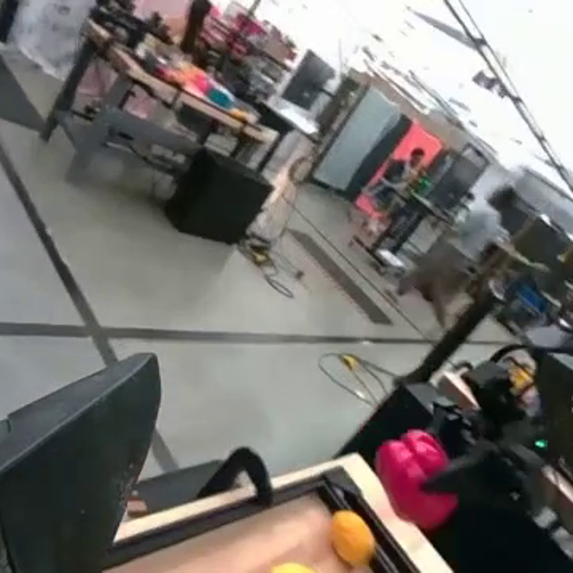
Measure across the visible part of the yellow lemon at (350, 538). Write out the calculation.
True size: about 6.3 cm
Edges: (331, 538), (374, 538)
Apparent size = 374 - 331 = 43 px
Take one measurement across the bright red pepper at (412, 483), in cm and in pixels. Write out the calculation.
True size: about 5.7 cm
Edges: (389, 495), (443, 469)
Apparent size = sqrt((443 - 389)^2 + (495 - 469)^2) = 60 px
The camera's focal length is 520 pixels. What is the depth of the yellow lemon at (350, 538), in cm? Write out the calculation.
Distance = focal length * true size / apparent size = 520 * 6.3 / 43 = 76.2 cm
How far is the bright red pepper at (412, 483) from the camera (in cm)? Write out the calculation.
Distance = focal length * true size / apparent size = 520 * 5.7 / 60 = 49.4 cm
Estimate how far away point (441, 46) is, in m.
4.952
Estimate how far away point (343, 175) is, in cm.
562.8
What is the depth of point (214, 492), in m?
0.752
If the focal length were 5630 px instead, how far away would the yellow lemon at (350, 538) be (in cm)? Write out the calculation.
Distance = focal length * true size / apparent size = 5630 * 6.3 / 43 = 824.9 cm
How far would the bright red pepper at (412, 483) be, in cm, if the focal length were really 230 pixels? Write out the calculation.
Distance = focal length * true size / apparent size = 230 * 5.7 / 60 = 21.9 cm
